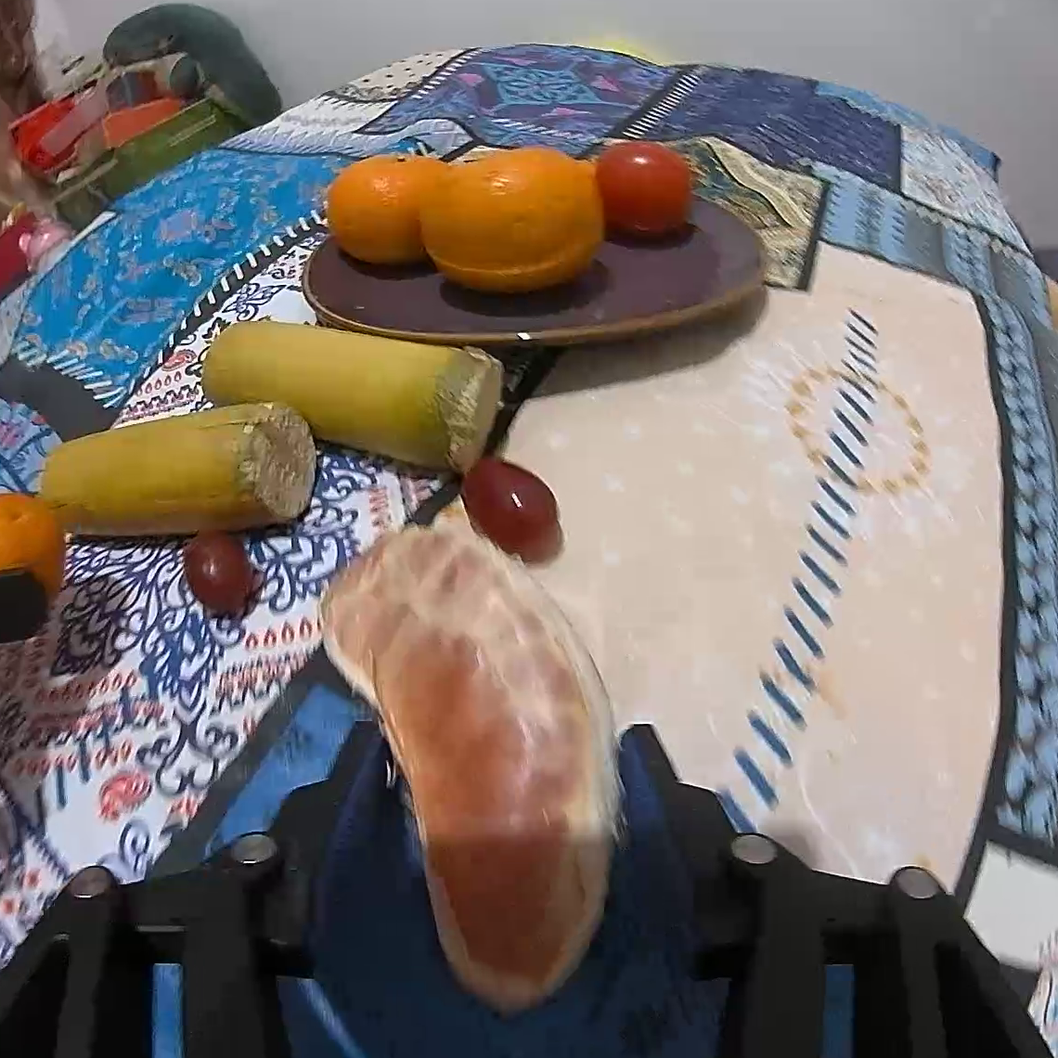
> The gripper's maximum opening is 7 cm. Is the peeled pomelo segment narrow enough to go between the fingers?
yes
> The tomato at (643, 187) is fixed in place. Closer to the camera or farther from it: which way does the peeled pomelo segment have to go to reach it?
farther
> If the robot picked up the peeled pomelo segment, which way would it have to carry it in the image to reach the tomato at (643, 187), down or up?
up
